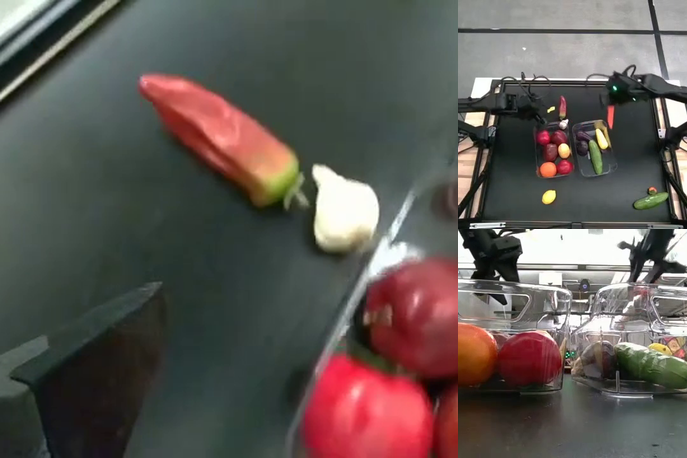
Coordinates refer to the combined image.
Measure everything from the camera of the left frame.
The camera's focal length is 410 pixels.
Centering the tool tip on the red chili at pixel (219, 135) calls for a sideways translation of 5.6 cm to the left.
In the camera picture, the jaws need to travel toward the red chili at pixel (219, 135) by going up.
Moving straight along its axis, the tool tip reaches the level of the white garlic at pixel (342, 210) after 15.6 cm.
